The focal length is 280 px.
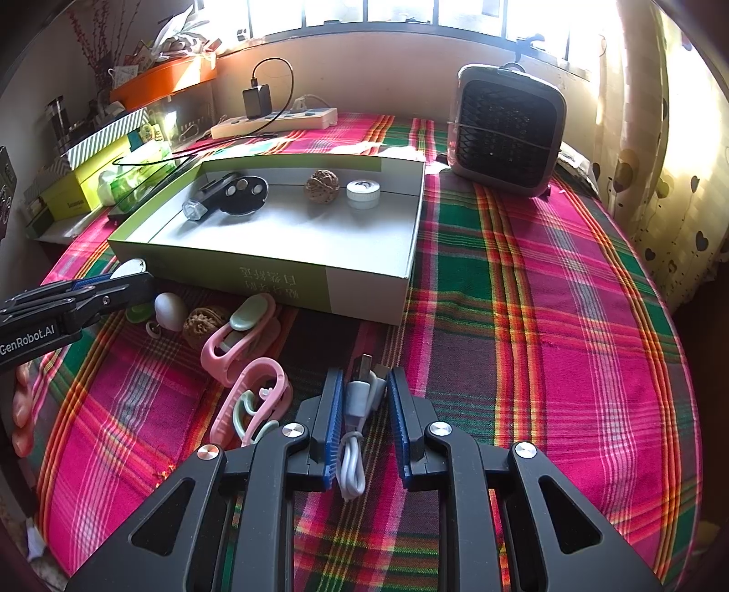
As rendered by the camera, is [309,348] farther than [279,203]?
No

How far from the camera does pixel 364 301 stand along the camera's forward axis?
137 mm

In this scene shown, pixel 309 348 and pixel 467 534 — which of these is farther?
pixel 309 348

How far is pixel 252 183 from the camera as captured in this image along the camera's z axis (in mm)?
219

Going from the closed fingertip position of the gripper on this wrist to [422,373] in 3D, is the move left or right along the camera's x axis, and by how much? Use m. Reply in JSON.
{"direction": "right", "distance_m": 0.028}

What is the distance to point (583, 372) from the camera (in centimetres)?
12.5

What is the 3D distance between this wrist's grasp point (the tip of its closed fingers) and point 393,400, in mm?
31

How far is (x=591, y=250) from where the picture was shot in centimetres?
20.1

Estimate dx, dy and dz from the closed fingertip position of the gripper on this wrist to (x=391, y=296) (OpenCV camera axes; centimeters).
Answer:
(1.2, -4.1, 0.1)

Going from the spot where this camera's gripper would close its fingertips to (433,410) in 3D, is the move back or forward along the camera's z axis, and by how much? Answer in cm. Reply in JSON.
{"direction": "back", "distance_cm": 3.8}

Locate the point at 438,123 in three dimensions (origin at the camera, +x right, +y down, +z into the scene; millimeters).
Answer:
(147, -354, 448)

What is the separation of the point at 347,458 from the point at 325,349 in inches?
2.37

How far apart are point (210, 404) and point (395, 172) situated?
0.219m

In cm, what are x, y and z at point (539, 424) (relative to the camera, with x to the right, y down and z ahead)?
(8.8, 5.9, 11.0)

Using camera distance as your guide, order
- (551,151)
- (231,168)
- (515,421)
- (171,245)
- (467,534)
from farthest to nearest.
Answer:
(231,168)
(551,151)
(171,245)
(515,421)
(467,534)

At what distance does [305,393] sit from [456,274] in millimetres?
118

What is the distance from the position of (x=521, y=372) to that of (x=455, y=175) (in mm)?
230

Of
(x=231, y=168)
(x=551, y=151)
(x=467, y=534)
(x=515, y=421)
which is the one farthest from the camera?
(x=231, y=168)

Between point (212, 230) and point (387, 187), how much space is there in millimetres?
158

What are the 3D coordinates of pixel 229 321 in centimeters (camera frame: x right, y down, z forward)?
(-6.5, 0.8, 12.6)

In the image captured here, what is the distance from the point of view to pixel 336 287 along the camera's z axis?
0.435 feet

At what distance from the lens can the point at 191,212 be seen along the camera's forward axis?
21.5 centimetres

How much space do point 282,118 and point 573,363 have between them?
0.521 meters

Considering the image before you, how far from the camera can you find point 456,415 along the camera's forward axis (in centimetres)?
11.8

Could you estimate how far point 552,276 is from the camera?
0.175m

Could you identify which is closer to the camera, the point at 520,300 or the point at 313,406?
the point at 313,406

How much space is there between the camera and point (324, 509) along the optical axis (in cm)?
9.2
